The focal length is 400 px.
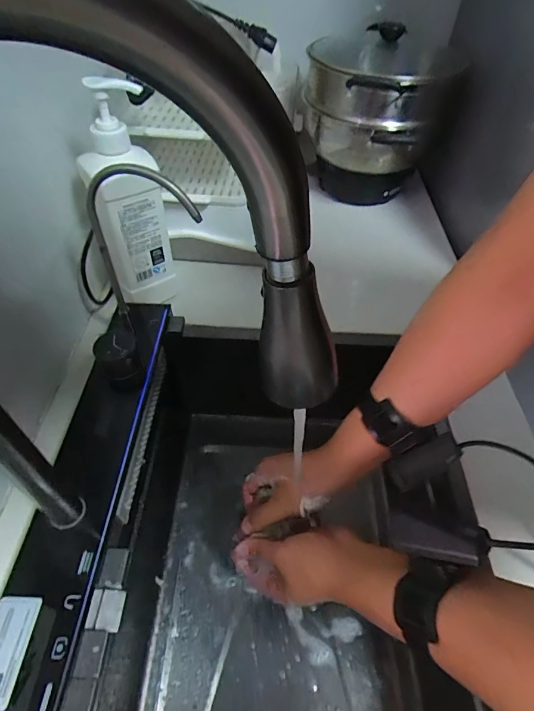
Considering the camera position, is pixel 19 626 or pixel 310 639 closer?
pixel 19 626

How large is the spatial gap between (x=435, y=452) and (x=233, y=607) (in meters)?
0.360

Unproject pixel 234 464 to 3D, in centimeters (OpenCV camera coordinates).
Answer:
(-5.5, 18.5, 67.8)

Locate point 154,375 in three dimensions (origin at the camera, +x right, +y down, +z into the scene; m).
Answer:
(-0.140, 0.025, 0.498)

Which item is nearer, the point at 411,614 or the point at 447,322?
the point at 411,614

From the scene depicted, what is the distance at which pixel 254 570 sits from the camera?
45.2 cm

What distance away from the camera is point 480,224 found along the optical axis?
746 millimetres

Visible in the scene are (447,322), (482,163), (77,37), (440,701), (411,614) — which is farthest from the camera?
(482,163)

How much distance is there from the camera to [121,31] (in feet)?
0.385

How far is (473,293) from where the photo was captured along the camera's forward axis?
341mm

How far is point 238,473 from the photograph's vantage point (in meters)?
0.672

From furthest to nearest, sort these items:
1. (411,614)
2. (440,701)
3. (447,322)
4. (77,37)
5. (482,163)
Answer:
(482,163), (440,701), (447,322), (411,614), (77,37)

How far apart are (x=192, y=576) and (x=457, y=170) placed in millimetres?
818

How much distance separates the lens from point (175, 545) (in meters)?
0.576

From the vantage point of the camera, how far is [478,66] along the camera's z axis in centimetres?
66.2

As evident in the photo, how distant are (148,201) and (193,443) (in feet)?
1.283

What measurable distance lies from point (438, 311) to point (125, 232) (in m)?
0.385

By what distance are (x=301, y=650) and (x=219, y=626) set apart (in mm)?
110

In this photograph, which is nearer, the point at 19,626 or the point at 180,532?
the point at 19,626

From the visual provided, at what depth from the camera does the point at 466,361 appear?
0.359 m

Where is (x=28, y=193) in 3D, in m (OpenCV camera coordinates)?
(-0.282, -0.193, 0.474)

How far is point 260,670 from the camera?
49.8 cm

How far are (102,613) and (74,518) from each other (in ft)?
0.276
